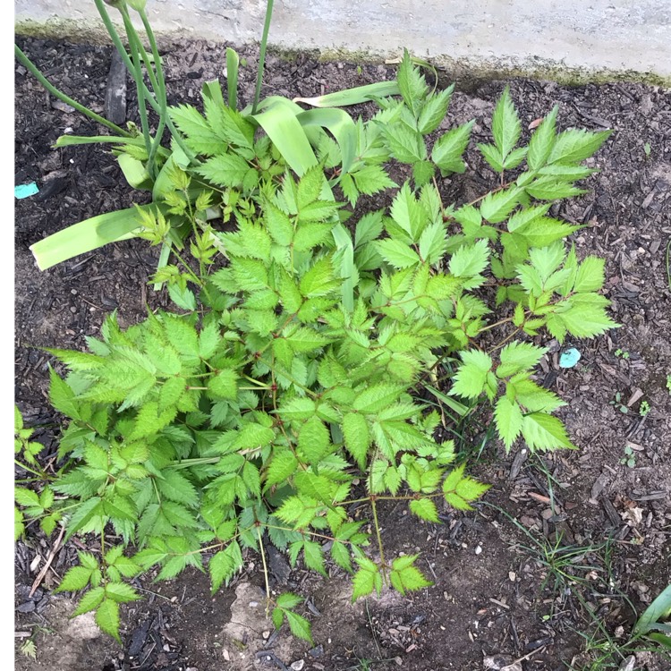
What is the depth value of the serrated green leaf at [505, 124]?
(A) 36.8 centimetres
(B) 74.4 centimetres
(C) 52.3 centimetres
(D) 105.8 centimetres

(B) 74.4 centimetres

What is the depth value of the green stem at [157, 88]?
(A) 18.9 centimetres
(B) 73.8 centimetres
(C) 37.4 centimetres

(B) 73.8 centimetres

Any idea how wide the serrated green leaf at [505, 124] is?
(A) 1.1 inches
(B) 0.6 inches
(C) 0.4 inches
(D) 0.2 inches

(A) 1.1 inches

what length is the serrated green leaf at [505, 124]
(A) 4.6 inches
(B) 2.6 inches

(B) 2.6 inches

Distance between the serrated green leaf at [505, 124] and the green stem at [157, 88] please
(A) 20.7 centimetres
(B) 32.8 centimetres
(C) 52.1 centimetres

(B) 32.8 centimetres

